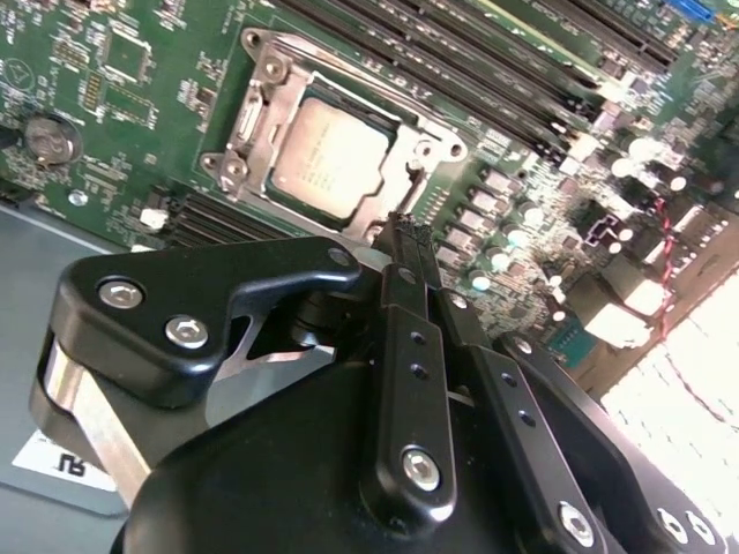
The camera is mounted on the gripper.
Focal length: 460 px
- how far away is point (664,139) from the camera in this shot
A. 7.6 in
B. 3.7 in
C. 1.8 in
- A
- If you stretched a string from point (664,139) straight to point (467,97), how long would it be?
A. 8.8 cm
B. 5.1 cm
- A
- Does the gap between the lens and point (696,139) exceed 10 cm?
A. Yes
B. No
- A
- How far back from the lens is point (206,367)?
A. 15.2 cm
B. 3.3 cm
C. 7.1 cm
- C
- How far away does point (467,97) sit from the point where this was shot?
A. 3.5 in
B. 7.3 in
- B
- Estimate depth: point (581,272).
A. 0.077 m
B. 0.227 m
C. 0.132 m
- B
